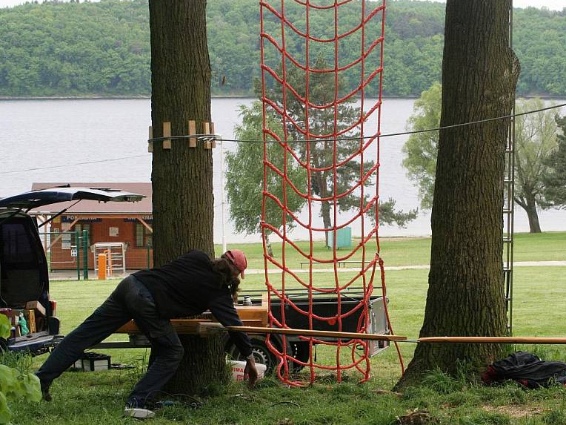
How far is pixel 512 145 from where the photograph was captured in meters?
18.5

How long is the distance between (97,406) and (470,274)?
132 inches

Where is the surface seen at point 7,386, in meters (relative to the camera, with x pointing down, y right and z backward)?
(0.64, -1.02, -6.25)

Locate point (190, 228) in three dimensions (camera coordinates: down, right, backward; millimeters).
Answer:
(124, -741, -13484)

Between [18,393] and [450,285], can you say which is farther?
[450,285]

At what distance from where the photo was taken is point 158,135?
44.6 ft

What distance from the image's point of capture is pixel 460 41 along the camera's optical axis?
1425cm

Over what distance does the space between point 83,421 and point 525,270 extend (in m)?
46.5

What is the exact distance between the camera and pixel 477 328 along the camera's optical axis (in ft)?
45.3

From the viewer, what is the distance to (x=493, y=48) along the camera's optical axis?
1411 cm

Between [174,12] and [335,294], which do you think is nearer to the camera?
[174,12]

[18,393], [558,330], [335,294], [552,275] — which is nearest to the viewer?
[18,393]

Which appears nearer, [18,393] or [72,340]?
[18,393]

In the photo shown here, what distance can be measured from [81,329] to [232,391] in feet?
4.82

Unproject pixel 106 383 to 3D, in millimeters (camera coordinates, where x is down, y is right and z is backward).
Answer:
(1592, -1651, -15801)

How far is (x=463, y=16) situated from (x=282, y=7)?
227cm

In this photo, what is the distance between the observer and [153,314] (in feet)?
40.8

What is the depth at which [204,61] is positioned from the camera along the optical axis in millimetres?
13681

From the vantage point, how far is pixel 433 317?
14155 mm

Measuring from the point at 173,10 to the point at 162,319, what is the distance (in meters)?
2.59

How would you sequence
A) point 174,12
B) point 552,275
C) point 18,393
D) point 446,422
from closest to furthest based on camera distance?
1. point 18,393
2. point 446,422
3. point 174,12
4. point 552,275

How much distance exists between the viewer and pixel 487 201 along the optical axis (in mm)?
13977

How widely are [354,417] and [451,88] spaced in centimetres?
371
